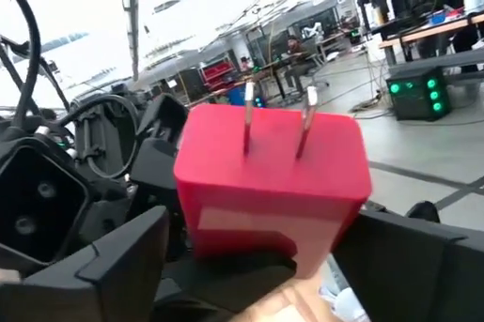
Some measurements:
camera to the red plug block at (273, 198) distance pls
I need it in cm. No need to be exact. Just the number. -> 7
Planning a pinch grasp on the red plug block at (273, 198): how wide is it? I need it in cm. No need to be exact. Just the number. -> 5
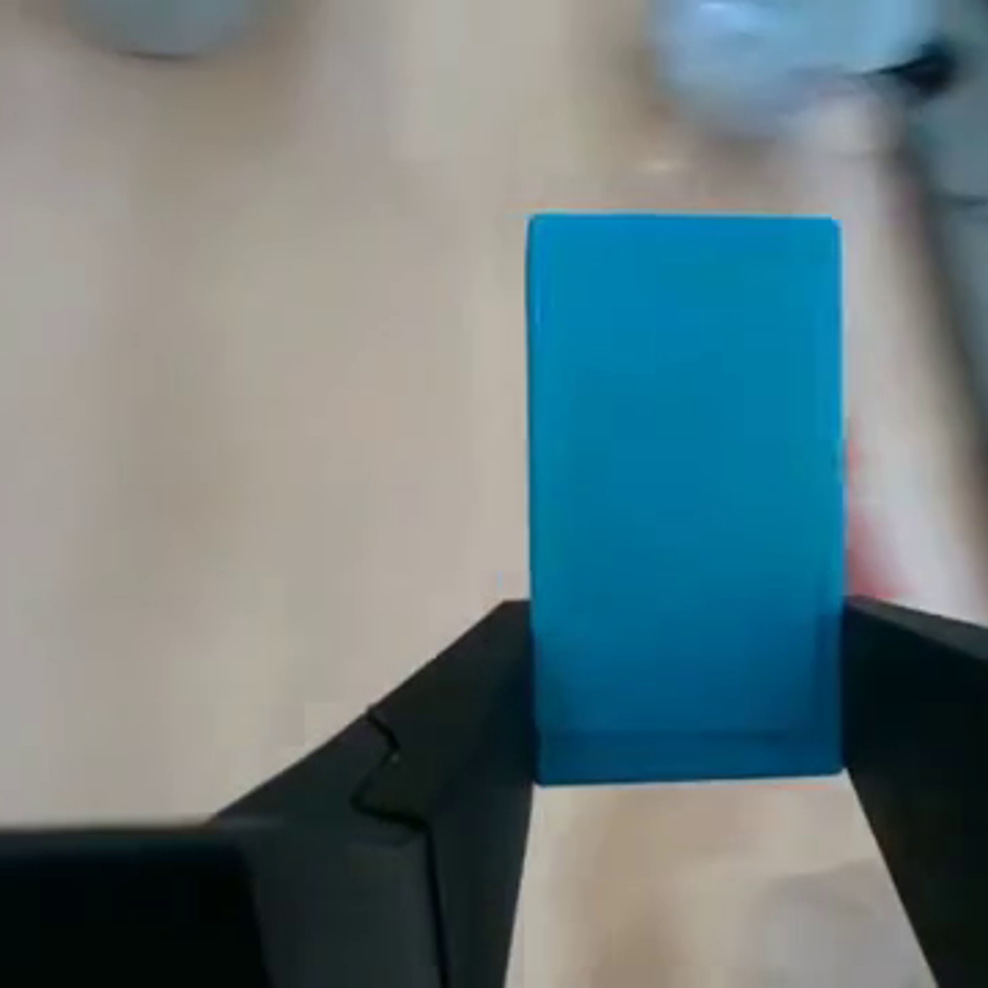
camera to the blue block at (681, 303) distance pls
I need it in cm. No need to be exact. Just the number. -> 10
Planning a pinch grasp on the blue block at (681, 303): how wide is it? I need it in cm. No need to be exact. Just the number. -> 3
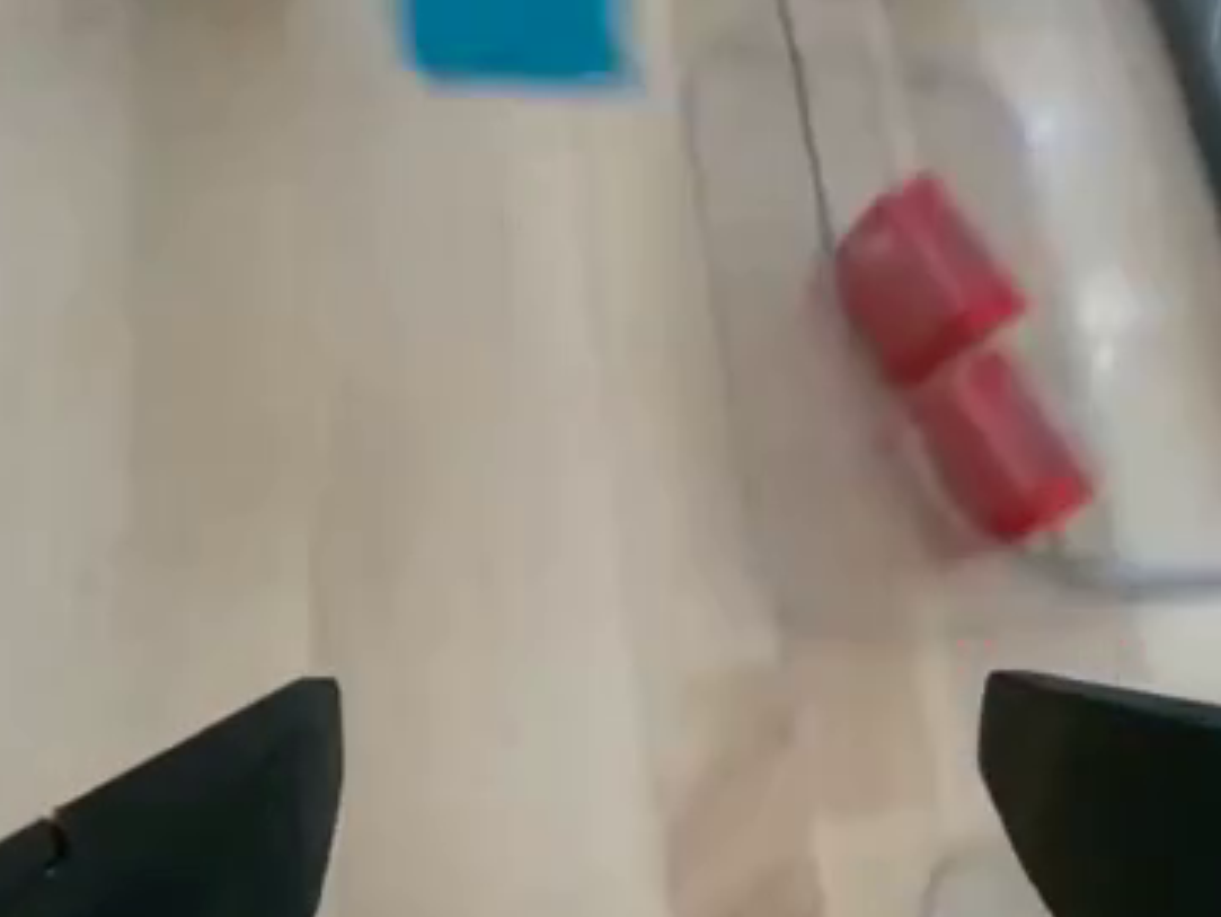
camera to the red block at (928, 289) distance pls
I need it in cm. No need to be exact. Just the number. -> 35
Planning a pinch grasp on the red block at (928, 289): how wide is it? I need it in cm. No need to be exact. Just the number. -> 5
